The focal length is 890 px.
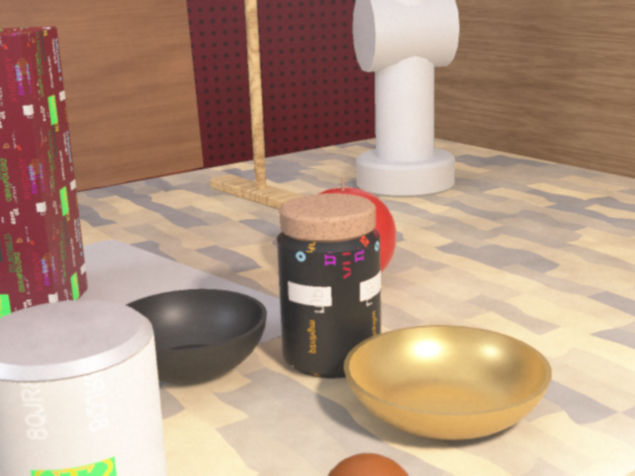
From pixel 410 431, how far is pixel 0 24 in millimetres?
504

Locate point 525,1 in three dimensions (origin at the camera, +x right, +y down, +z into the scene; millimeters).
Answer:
(247, -281, 1065)

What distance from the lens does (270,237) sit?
832mm

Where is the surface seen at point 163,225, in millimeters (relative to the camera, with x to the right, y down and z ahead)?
(-154, -13, 883)

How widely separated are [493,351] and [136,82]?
0.46 m

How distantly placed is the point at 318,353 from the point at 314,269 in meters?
0.05

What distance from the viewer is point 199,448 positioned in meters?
0.48

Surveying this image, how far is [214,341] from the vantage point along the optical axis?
0.59 meters

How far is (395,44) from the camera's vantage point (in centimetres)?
90.7

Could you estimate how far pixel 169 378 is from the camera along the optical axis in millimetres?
528

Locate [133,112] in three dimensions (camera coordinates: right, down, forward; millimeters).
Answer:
(-172, -117, 830)

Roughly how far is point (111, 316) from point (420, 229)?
50.9 cm

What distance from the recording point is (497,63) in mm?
1122

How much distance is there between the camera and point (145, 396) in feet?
1.15

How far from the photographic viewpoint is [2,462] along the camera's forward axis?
0.34 meters

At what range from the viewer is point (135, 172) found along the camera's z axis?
0.84 metres
